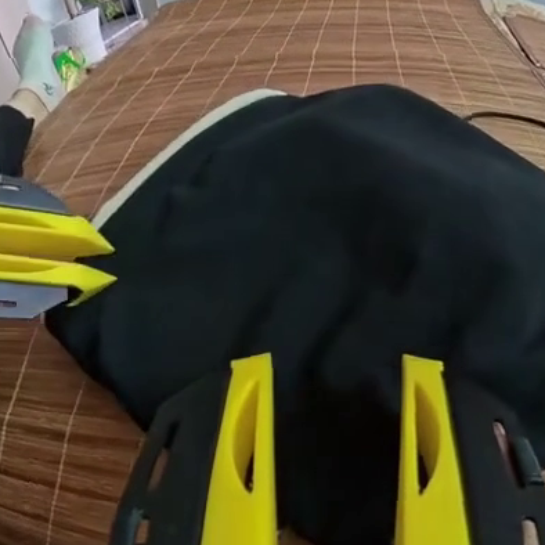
how far away is point 186,114 from the camera in this shot
Around 0.496 m
i need the depth for point 172,111
Around 0.512 m
Point 147,137 nearer to the lens than point 526,143? True or false?
False
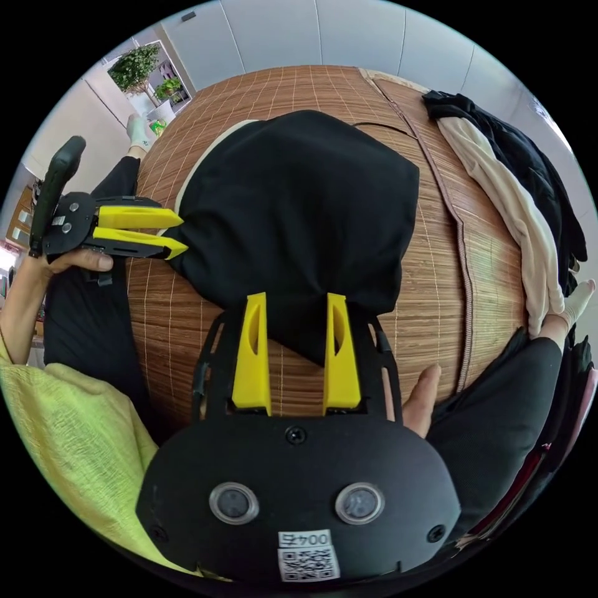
how far away is point 440,301 from the camera in this shot
Around 0.194 m
i need the depth for point 162,310
Around 0.236 m
Point 175,393 nearer to the lens than point 447,323? True or false?
False
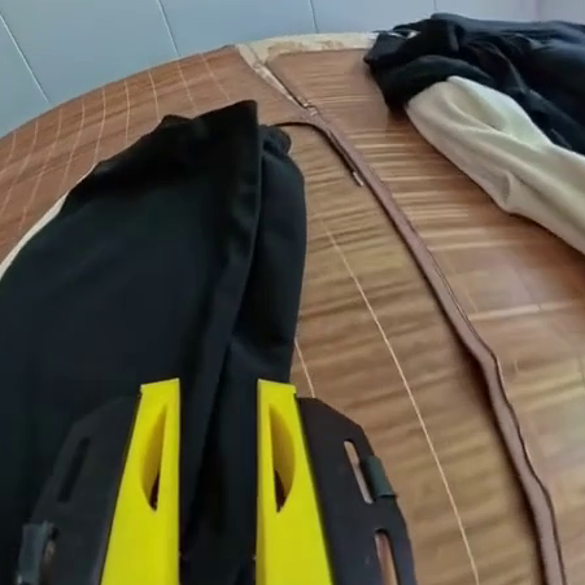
how far away is point 490,195 from the camera in this shot
Around 0.387 m
i need the depth for point 361,239
Around 0.351 m
Point 331,301 nearer to the lens than point 318,158? True or false?
True
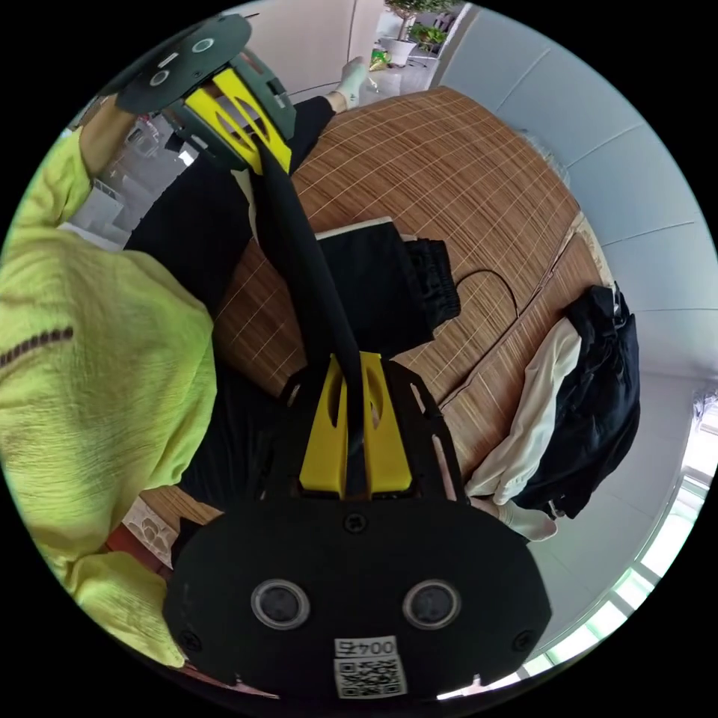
how far away is point 220,403 from the camera in this shot
Around 0.322 m
i need the depth for point 401,198
Around 0.404 m
